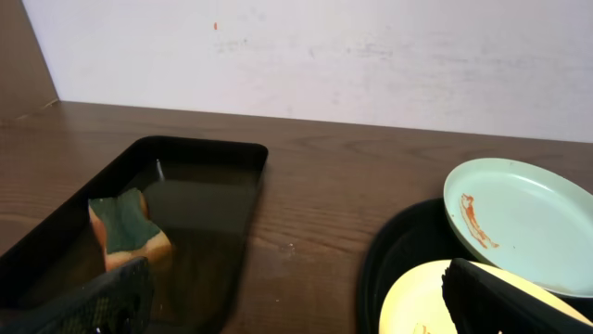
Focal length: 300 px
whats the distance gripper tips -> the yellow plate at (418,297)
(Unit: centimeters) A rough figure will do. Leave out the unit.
22

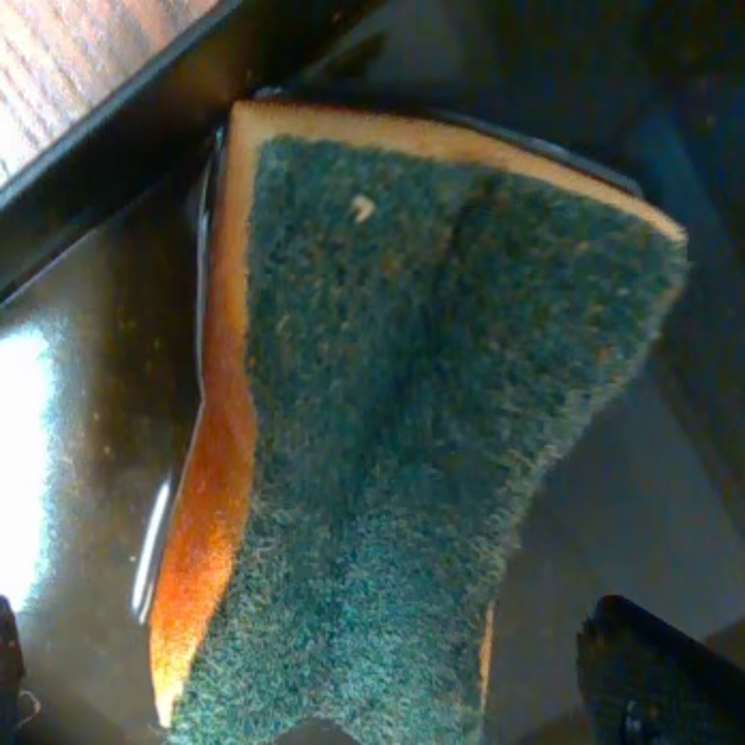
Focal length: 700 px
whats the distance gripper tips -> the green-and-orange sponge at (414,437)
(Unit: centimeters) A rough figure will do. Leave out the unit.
3

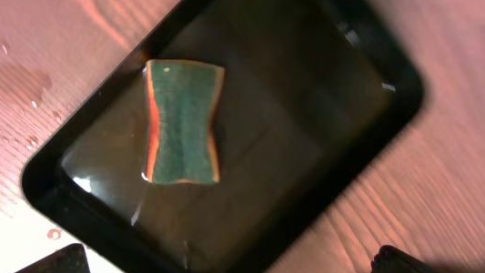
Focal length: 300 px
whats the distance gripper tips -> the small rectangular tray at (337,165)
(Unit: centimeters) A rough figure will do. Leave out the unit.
20

